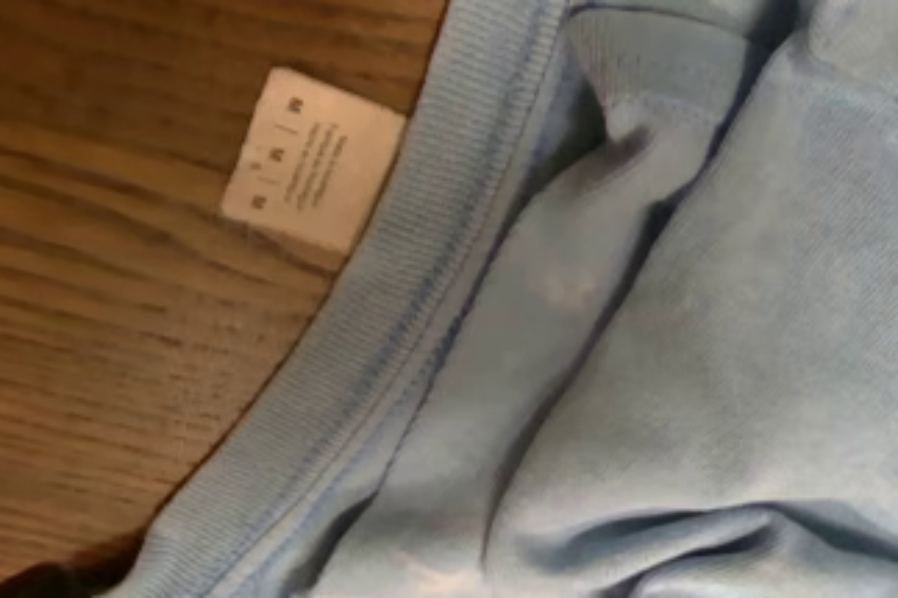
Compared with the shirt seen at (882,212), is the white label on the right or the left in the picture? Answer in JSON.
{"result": "left"}

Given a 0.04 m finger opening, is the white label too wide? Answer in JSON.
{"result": false}

